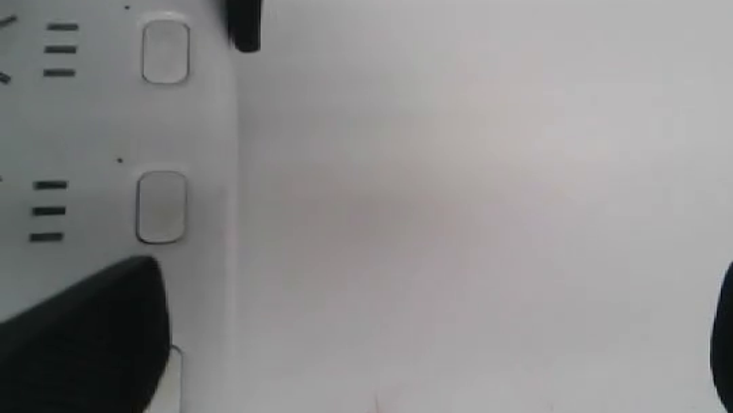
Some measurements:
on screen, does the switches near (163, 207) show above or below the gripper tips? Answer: above
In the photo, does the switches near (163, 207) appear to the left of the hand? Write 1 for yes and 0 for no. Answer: 1
